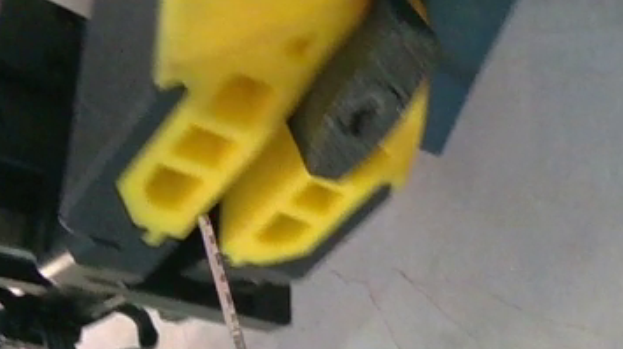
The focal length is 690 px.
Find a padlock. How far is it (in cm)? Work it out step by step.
Location: (362, 102)
Edges: (314, 176), (417, 11)
Apparent span = √((417 − 314)² + (176 − 11)²) = 195 px
Physical span ≈ 3.3 cm
Depth = focal length × physical span ÷ apparent span = 690 × 3.3 ÷ 195 = 11.7 cm
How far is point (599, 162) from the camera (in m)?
0.199
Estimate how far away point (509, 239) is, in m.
0.220
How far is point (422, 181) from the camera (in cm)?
26.2
